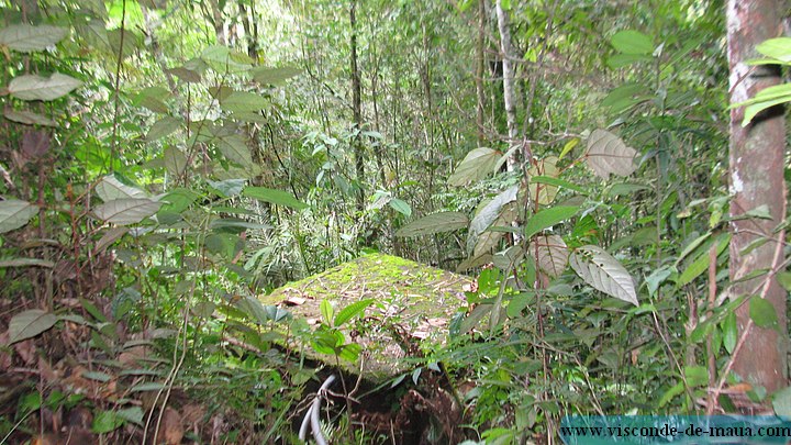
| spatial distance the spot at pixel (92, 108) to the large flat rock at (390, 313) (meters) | 1.6 |
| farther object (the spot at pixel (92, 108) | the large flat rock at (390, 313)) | large flat rock at (390, 313) |
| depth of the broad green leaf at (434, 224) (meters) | 1.5 |
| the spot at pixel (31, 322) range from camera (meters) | 1.3 |
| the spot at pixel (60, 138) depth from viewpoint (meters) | 1.5 |
